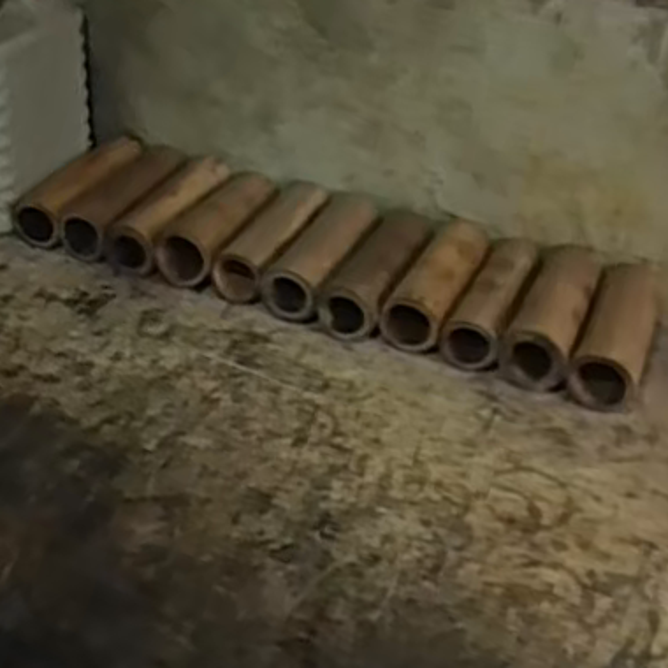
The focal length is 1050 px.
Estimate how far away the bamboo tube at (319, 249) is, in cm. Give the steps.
Edge pixels: (355, 194), (274, 314)
Physical span: about 14.1 cm
Apparent span = sqrt((355 - 274)^2 + (314 - 194)^2) = 145 px
Depth = focal length * physical span / apparent span = 1050 * 14.1 / 145 = 102.1 cm
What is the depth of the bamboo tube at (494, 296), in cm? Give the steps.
Edge pixels: (513, 238), (459, 367)
Physical span: about 12.8 cm
Apparent span = sqrt((513 - 459)^2 + (367 - 238)^2) = 140 px
Depth = focal length * physical span / apparent span = 1050 * 12.8 / 140 = 96.0 cm
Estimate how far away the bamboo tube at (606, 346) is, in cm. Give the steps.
Edge pixels: (645, 264), (591, 408)
Physical span: about 13.6 cm
Apparent span = sqrt((645 - 591)^2 + (408 - 264)^2) = 154 px
Depth = focal length * physical span / apparent span = 1050 * 13.6 / 154 = 92.7 cm
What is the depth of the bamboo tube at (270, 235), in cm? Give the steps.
Edge pixels: (309, 182), (225, 300)
Physical span: about 14.4 cm
Apparent span = sqrt((309 - 225)^2 + (300 - 182)^2) = 145 px
Depth = focal length * physical span / apparent span = 1050 * 14.4 / 145 = 104.3 cm
